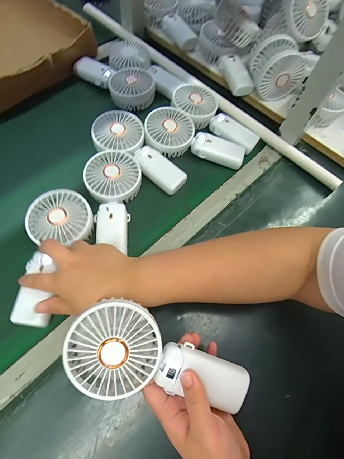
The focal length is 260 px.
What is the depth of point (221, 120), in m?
0.49
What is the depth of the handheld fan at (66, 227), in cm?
36.3
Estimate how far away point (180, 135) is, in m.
0.45
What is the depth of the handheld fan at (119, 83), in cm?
53.8
